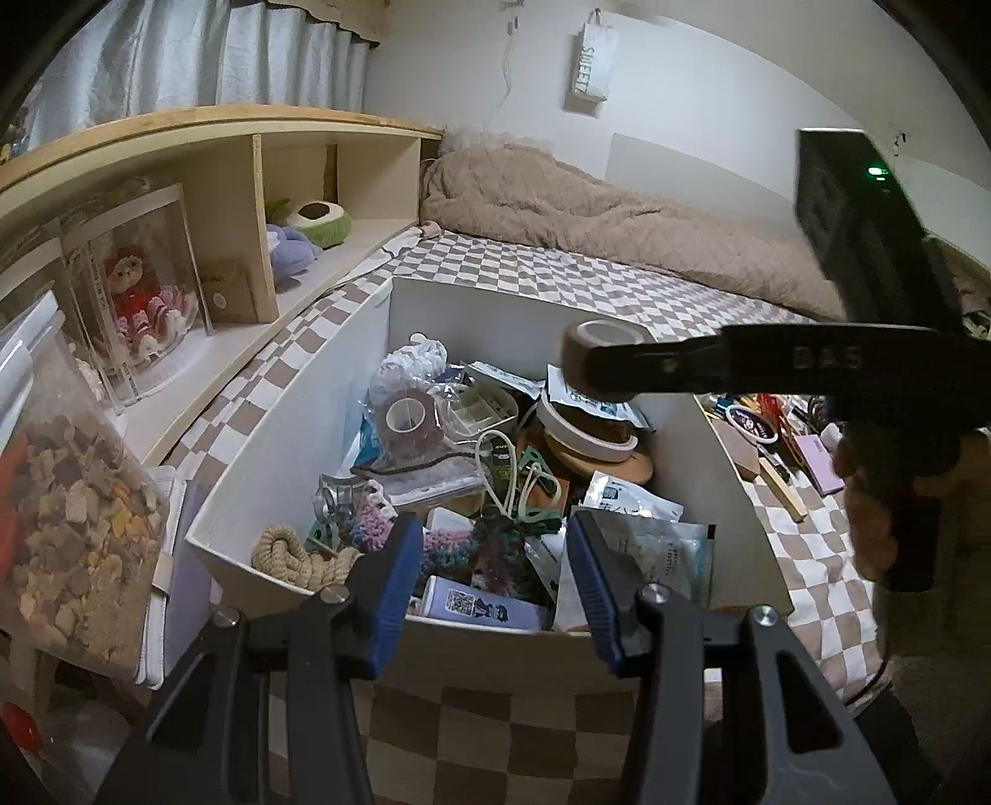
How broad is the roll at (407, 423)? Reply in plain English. The real width of the roll at (407, 423) is roughly 4.4 centimetres.
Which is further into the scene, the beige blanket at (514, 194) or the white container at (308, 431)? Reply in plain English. Ranking the beige blanket and the white container at (308, 431) by depth, the farther comes out as the beige blanket.
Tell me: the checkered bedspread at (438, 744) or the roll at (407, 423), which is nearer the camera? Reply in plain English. Looking at the checkered bedspread and the roll at (407, 423), the camera sits closer to the checkered bedspread.
